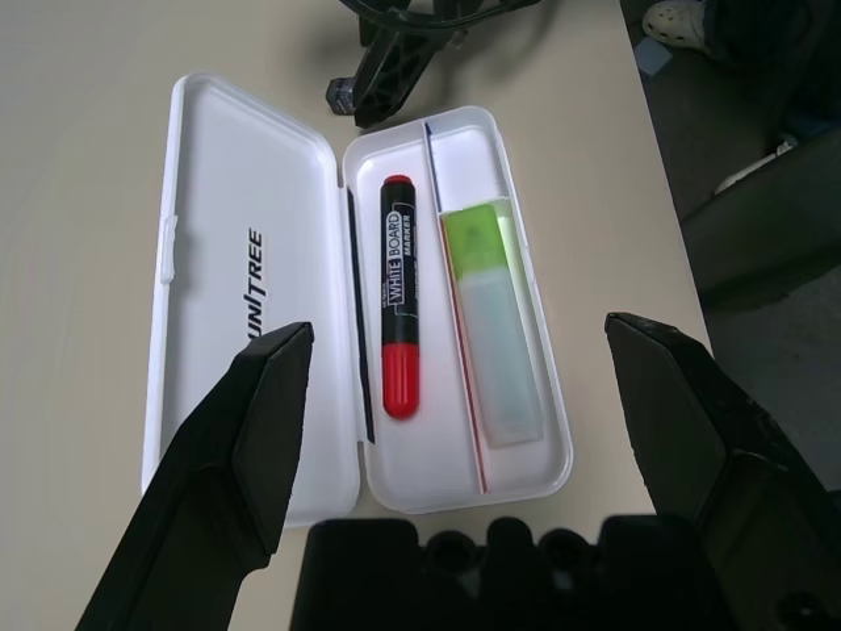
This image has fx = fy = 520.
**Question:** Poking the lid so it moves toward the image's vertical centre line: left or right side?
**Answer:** left

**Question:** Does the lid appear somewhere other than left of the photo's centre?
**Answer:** no

